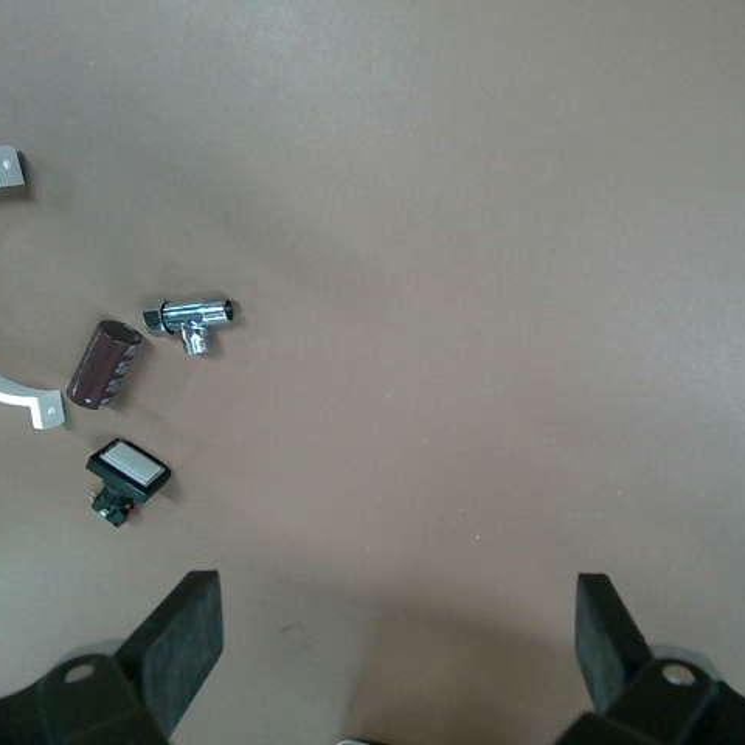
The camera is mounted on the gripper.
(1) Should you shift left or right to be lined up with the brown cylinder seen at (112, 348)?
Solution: left
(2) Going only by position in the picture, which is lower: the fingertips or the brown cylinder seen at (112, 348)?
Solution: the fingertips
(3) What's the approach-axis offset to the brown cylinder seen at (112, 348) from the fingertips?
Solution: 26.4 cm
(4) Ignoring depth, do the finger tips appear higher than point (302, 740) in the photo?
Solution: yes
